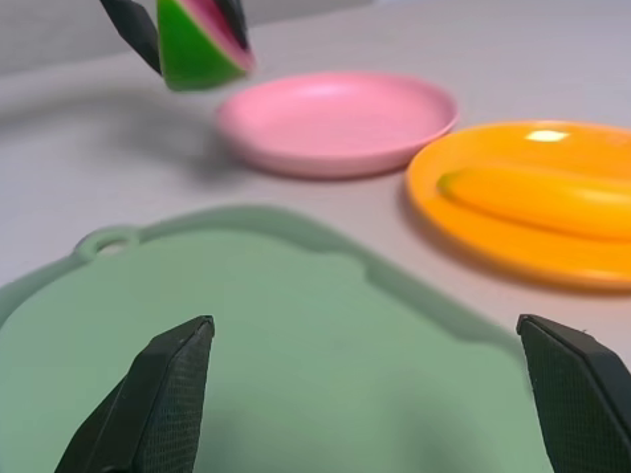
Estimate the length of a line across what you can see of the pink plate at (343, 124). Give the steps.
Actual span ≈ 18.2 cm
Edge pixels: (221, 130), (455, 120)
Apparent span = √((455 - 221)² + (130 - 120)²) = 234 px
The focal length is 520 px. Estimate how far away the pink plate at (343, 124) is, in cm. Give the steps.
Distance from the camera = focal length · actual span / apparent span = 520 · 18.2 / 234 = 40.4 cm
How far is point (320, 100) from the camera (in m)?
0.478
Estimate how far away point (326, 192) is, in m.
0.353
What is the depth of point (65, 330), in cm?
25.1
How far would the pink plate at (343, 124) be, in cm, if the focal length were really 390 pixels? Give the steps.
Distance from the camera = focal length · actual span / apparent span = 390 · 18.2 / 234 = 30.3 cm
